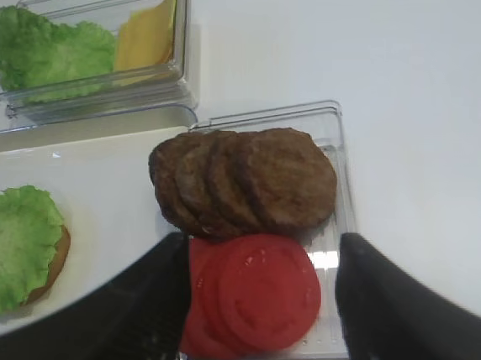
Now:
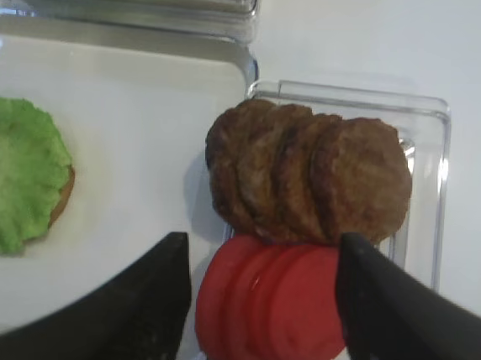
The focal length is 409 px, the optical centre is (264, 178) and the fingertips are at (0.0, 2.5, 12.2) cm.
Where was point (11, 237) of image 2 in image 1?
[19, 293]
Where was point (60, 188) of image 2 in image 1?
[56, 244]
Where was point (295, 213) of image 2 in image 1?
[227, 204]
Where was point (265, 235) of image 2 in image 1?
[210, 232]
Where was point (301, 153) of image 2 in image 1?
[224, 158]
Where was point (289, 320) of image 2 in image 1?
[242, 301]
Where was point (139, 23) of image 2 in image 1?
[110, 112]
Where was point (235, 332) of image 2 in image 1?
[195, 318]
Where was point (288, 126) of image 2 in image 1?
[214, 143]
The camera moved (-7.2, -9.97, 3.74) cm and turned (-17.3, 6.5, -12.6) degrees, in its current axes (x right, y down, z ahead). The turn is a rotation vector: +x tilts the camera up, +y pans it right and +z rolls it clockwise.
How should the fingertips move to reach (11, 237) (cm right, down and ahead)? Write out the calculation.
In image 1: (19, 293)
Lens distortion: small
Without the rotation = (19, 293) rotated by (17.3, -6.5, 12.6) degrees = (-50, 107)
Shift in y = 107 - 237 = -130 px
Pixels from centre = 107 - 178 = -71 px
Depth = (focal length × move down - pixels from centre × move ahead) / shift = (409 × (-9.97) - (-71) × 3.74) / (-130) = (-4077.73 - (-265.54)) / (-130) = -3812.19 / (-130) = 29.3 cm
Right of the camera ≈ -17.9 cm
Down from the camera ≈ 4.1 cm
From the fingertips = (right, down, depth) - fingertips = (-17.9, 4.1, 29.3) - (0.0, 2.5, 12.2) = (-17.9, 1.6, 17.1) cm
Is that point where the fingertips would close? no
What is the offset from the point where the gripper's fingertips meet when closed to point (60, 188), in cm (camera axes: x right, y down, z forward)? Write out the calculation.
In image 1: (56, 244)
Lens distortion: small
Without the rotation = (56, 244) rotated by (17.3, -6.5, 12.6) degrees = (-6, 64)
Shift in y = 64 - 188 = -124 px
Pixels from centre = 64 - 178 = -114 px
Depth = (focal length × move down - pixels from centre × move ahead) / shift = (409 × (-9.97) - (-114) × 3.74) / (-124) = (-4077.73 - (-426.36)) / (-124) = -3651.37 / (-124) = 29.4 cm
Right of the camera ≈ -14.5 cm
Down from the camera ≈ 0.7 cm
From the fingertips = (right, down, depth) - fingertips = (-14.5, 0.7, 29.4) - (0.0, 2.5, 12.2) = (-14.5, -1.8, 17.2) cm
Is that point where the fingertips would close? no
